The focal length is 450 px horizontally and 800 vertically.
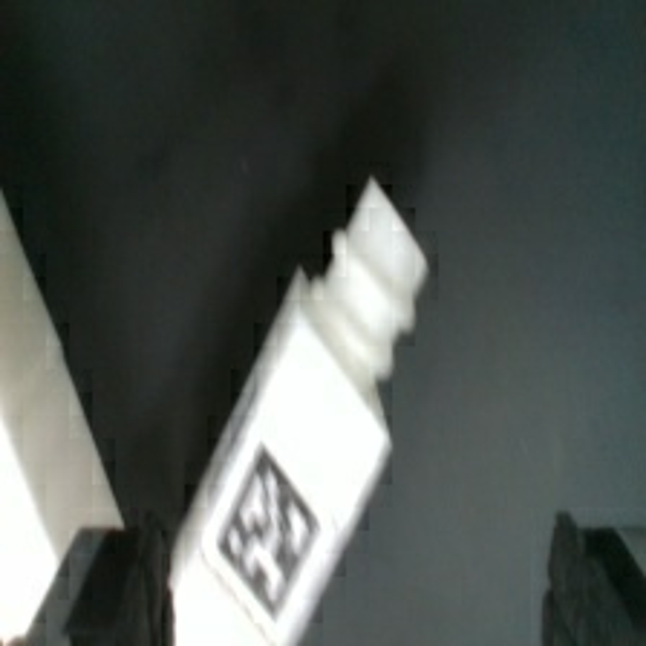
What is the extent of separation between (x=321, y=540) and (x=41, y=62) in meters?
0.108

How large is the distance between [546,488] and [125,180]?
5.71 inches

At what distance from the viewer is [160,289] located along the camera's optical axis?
0.454 ft

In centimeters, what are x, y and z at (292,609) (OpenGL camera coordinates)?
(-0.9, -4.3, -12.1)

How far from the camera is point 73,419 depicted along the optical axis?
5.15 inches

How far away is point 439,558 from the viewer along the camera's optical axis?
15.5 centimetres

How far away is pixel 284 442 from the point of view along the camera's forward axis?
0.116 m

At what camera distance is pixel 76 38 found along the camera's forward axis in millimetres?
128

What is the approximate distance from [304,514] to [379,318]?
35 millimetres

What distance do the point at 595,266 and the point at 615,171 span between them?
0.017m

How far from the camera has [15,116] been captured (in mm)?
130

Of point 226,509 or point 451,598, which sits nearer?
point 226,509

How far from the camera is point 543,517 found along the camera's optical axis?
155 millimetres

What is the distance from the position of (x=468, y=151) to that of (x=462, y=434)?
2.02 inches

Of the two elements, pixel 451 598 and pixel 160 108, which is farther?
pixel 451 598

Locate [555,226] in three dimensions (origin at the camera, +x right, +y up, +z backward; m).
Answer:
(0.071, 0.016, -0.142)

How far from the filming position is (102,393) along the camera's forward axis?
0.141 m

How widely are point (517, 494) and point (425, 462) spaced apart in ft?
0.106

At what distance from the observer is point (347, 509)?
11.8cm

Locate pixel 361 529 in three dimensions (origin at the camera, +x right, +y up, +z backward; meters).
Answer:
(0.011, -0.040, -0.152)
